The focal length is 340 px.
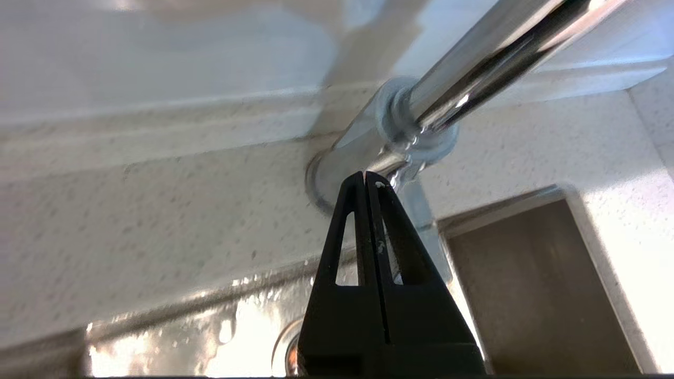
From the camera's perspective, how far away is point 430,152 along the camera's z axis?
0.156 m

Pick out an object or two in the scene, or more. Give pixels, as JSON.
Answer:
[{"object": "lever", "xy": [429, 231]}]

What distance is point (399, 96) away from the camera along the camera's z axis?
0.154m

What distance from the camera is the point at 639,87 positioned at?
1.269 feet

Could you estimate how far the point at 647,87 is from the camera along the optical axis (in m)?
0.381

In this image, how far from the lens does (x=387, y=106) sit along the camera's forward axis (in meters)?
0.154
